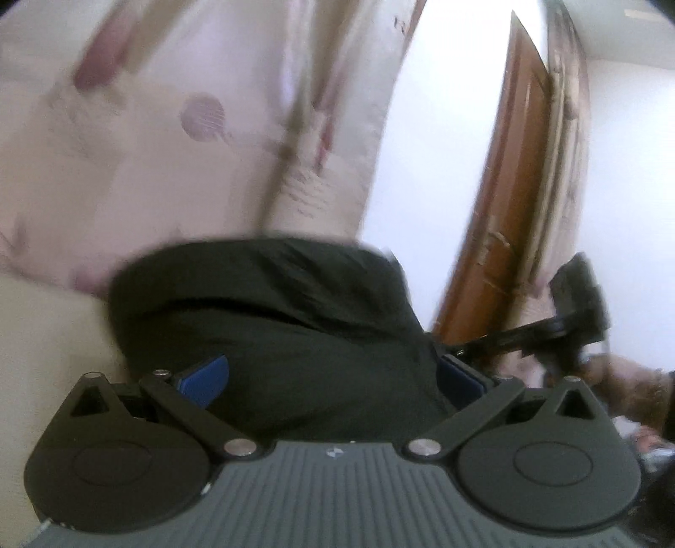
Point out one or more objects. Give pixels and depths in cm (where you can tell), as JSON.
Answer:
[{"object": "cloth", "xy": [274, 320]}, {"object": "flowered curtain", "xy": [177, 126], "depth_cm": 42.2}]

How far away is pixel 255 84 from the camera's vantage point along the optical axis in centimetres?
47.0

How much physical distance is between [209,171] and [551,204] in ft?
4.576

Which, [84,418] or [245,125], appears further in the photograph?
[245,125]

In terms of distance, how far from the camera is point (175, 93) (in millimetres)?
395

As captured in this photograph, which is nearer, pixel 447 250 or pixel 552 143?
pixel 447 250

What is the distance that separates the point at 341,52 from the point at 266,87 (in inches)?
6.13

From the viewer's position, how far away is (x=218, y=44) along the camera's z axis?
0.399m

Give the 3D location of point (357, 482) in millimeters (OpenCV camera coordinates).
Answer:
(5, 37, 50)

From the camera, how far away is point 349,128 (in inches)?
23.12

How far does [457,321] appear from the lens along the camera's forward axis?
1.049 metres

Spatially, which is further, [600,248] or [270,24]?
[600,248]

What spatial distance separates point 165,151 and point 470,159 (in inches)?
33.69

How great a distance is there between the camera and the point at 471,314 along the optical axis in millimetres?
1094

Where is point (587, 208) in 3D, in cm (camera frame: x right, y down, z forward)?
(140.1, -40.0, 126.0)

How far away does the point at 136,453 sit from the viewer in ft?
0.162

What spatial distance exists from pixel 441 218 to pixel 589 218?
1.159 metres

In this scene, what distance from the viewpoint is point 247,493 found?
45mm
